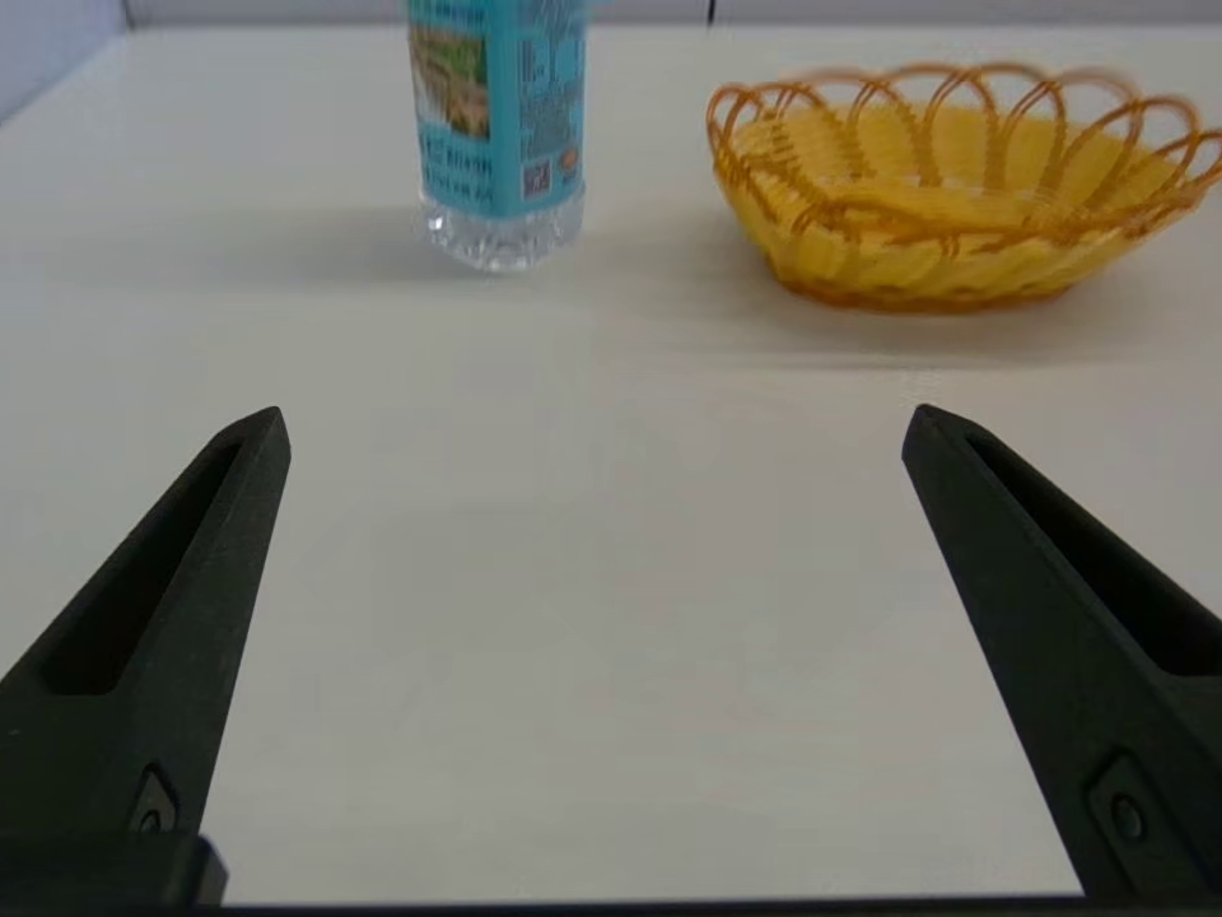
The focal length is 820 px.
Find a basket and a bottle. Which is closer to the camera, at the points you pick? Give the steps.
Basket: pixel (959, 180), depth ≈ 34.4 cm
Bottle: pixel (498, 129), depth ≈ 28.7 cm
Depths: 28.7 < 34.4
Closer: bottle
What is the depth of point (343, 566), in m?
0.223
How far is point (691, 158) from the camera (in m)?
0.409
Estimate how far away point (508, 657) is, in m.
0.201
